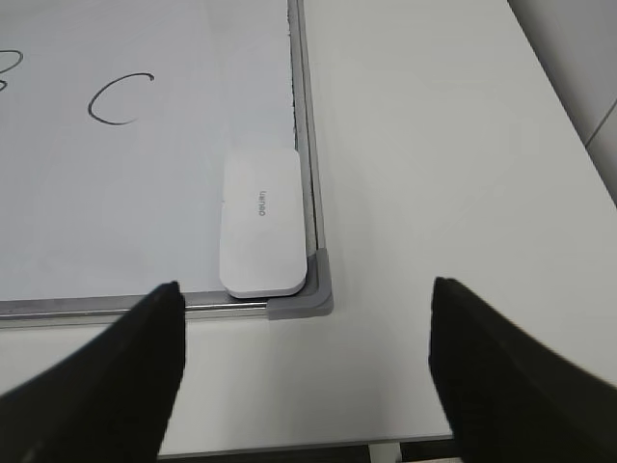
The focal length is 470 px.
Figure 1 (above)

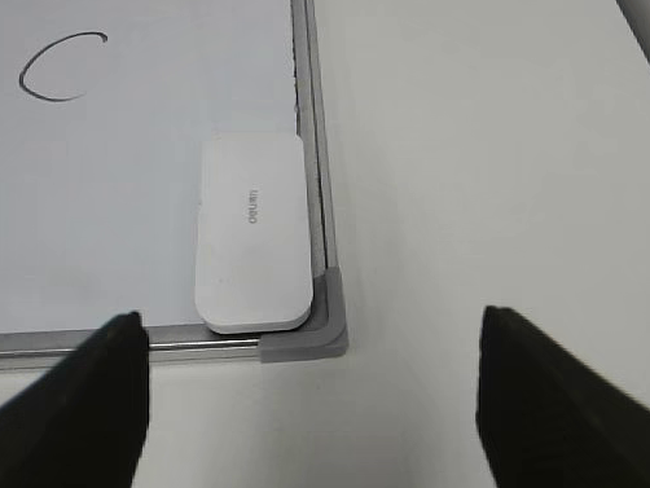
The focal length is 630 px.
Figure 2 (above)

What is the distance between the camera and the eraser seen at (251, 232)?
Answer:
Approx. 37.8 cm
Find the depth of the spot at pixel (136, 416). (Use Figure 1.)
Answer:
Approx. 9.1 cm
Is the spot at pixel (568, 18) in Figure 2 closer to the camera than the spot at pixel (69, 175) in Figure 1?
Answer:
No
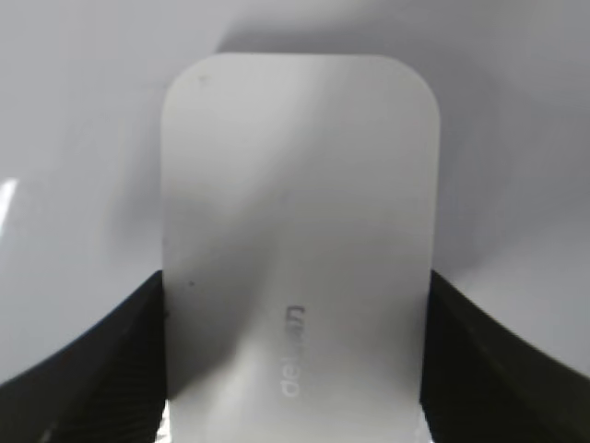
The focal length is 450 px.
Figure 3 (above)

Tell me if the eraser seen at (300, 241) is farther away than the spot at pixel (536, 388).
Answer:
Yes
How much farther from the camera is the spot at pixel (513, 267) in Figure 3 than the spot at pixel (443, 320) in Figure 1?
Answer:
2.8 cm
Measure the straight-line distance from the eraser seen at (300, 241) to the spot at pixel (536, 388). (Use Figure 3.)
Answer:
Approx. 5.0 cm
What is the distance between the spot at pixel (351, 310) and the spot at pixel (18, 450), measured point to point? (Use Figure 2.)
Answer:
Approx. 28.9 cm
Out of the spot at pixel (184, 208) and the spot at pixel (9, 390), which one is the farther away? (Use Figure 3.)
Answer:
The spot at pixel (184, 208)
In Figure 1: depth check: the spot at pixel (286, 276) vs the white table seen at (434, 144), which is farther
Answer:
The white table seen at (434, 144)
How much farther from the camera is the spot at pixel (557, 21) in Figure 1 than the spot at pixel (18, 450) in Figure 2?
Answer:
44.2 cm
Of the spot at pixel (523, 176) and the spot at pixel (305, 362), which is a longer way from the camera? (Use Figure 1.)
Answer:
The spot at pixel (523, 176)
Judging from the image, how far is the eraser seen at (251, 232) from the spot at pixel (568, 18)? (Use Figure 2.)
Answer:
Approx. 31.9 cm
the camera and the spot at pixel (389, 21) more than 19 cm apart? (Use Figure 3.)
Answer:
No
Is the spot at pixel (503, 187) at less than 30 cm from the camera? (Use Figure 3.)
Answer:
Yes
